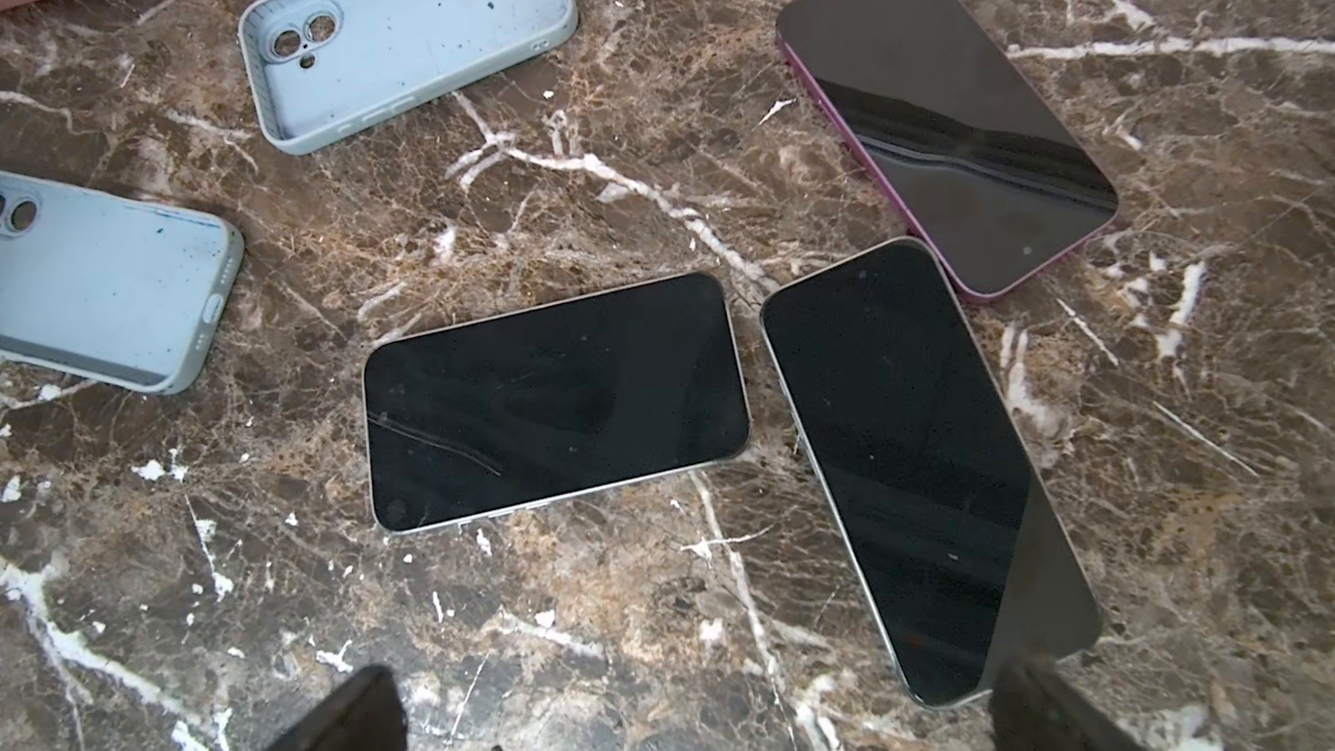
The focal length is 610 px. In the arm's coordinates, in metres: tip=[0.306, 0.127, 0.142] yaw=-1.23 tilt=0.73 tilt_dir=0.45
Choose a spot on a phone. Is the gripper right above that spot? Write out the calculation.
Phone: at (995, 186)
Spot straight below the gripper: (730, 594)
Error right in the picture: about 0.104 m
Error up in the picture: about 0.139 m
Picture right, in the arm's axes = (cos(yaw), sin(yaw)) = (cos(-1.23), sin(-1.23)) = (0.334, -0.942)
Picture up, in the arm's axes = (-sin(yaw), cos(yaw)) = (0.942, 0.334)
Move = error right * picture right + error up * picture up = 0.104 * (0.334, -0.942) + 0.139 * (0.942, 0.334) = (0.166, -0.052) m
Goal = tip + move = (0.306, 0.127) + (0.166, -0.052) = (0.472, 0.075) m
Distance to move = sqrt(0.166^2 + (-0.052)^2) = 0.174 m
Lined up (within 0.02 m)? 0.174 >= 0.02, so no
